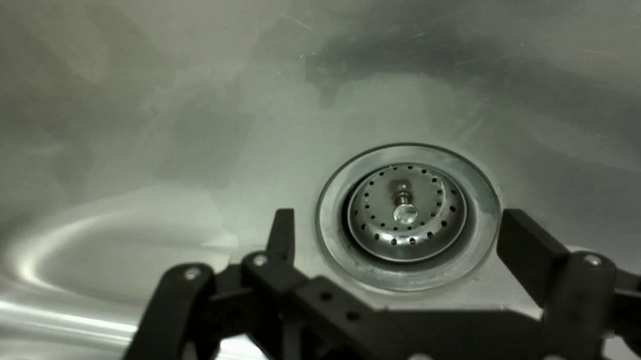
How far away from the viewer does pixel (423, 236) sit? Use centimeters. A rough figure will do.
Its depth is about 26 cm.
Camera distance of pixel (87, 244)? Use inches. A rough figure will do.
11 in, roughly.
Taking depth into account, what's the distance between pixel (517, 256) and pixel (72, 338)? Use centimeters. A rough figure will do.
About 31 cm, straight-line.
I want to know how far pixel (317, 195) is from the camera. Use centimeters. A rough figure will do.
Depth: 24 cm.
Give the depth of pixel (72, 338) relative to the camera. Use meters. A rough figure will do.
0.29 m.
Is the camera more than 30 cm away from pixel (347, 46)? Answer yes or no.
No
